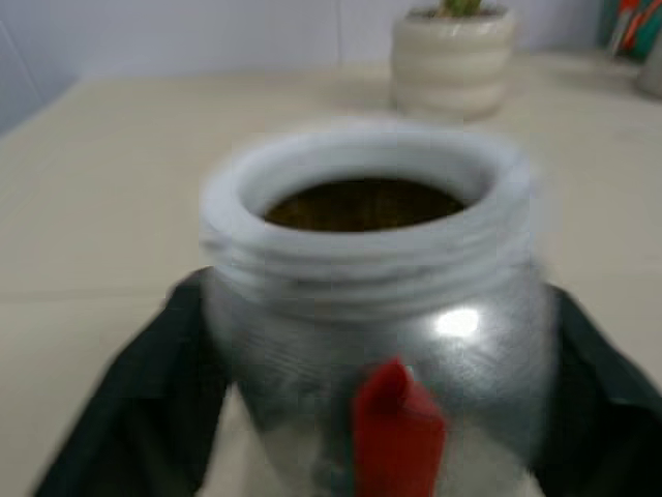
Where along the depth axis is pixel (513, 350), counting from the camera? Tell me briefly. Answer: 2.4 inches or so.
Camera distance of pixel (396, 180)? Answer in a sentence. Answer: The camera is 3.1 inches from pixel (396, 180).
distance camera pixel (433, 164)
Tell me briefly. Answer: Estimated at 3.0 inches.
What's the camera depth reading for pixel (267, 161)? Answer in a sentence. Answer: I'd say 3.1 inches.
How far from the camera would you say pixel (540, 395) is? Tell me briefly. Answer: Roughly 2.5 inches from the viewpoint.
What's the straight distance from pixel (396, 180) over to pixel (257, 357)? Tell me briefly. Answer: Somewhere around 1.7 inches.
